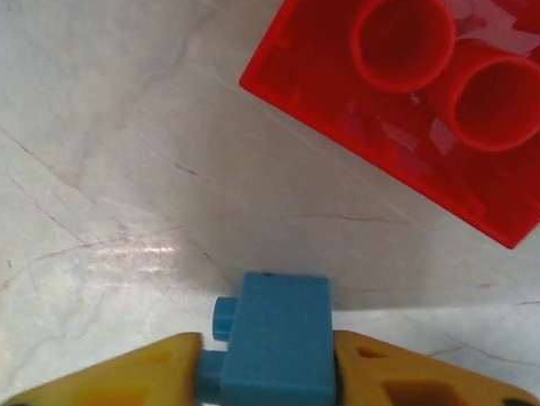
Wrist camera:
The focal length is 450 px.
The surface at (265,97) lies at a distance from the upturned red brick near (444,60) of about 0.9 in.
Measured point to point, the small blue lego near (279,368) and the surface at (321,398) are 0.3 in apart.
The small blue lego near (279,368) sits 3.1 in from the camera.
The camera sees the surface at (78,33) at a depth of 3.2 in.
